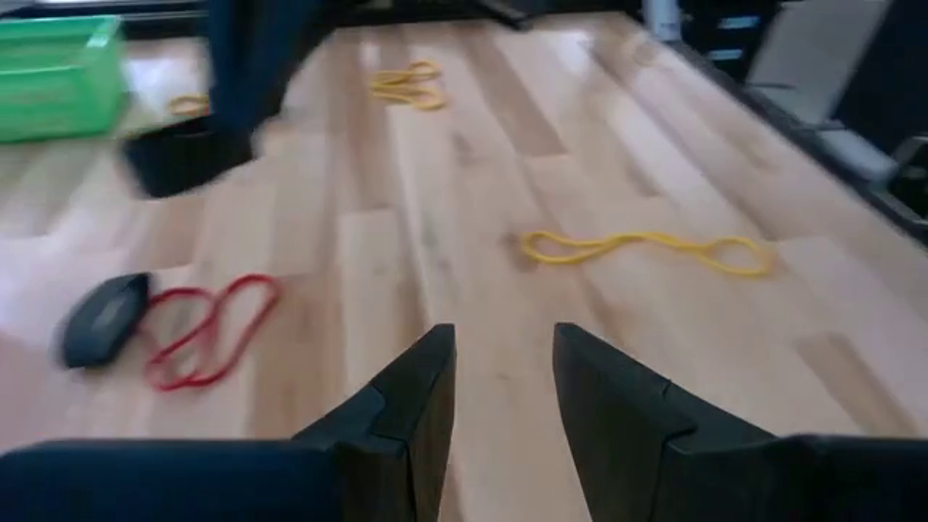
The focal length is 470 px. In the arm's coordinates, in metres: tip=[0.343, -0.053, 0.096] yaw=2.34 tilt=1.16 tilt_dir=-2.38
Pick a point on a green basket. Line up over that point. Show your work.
Green basket: pixel (63, 80)
Spot straight below the gripper: (494, 513)
Error right in the image ≈ -0.304 m
Error up in the image ≈ 0.272 m
Image right, in the arm's axes = (cos(yaw), sin(yaw)) = (cos(2.34), sin(2.34)) = (-0.696, 0.718)
Image up, in the arm's axes = (-sin(yaw), cos(yaw)) = (-0.718, -0.696)
Move = error right × image right + error up × image up = -0.304 × (-0.696, 0.718) + 0.272 × (-0.718, -0.696) = (0.016, -0.408) m
New position = tip + move = (0.343, -0.053) + (0.016, -0.408) = (0.359, -0.461) m
Distance to move = √(0.016² + (-0.408)²) = 0.408 m
Lined up already (within 0.02 m)? 0.408 ≥ 0.02, so no
